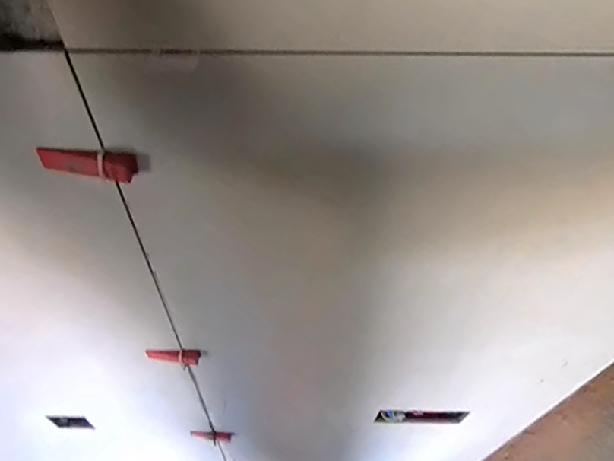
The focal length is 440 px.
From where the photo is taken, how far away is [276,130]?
0.42 m

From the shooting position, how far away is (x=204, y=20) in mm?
453

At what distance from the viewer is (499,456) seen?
1023 millimetres

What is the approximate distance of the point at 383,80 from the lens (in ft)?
1.29

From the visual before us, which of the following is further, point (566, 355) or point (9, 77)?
point (566, 355)

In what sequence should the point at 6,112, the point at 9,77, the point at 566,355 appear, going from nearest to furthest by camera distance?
the point at 9,77
the point at 6,112
the point at 566,355

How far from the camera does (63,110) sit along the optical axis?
0.35 meters

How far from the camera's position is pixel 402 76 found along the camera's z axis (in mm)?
390

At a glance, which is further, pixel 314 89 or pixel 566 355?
pixel 566 355

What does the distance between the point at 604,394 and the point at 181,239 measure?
67.8 centimetres

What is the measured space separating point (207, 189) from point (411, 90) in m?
0.21

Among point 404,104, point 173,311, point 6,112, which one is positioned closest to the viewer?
point 6,112

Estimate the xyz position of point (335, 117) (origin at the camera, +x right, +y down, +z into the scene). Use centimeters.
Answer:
(2.6, -10.6, 42.0)

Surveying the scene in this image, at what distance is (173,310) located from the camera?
545 millimetres

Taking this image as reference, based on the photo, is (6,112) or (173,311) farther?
(173,311)

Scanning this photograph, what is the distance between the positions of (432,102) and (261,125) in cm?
15.5

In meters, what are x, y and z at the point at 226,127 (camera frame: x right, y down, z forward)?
(-0.073, -0.094, 0.400)

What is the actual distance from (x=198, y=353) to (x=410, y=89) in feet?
1.44

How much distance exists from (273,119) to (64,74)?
175mm

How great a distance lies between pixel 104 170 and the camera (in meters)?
0.34

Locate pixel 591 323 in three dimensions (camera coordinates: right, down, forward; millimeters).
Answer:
(350, 115, 566)

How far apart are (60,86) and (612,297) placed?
0.60 meters

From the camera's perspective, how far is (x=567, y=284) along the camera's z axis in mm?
507
